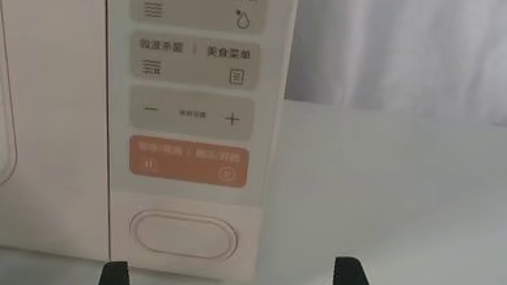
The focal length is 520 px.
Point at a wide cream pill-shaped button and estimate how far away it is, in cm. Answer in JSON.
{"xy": [183, 235], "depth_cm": 27.3}
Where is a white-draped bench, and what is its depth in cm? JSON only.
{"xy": [469, 205], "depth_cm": 39.2}
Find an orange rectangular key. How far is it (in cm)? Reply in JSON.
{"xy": [191, 161], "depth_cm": 25.1}
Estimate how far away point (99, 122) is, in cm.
24.9
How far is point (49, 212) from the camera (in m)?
0.28
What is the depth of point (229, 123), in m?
0.24
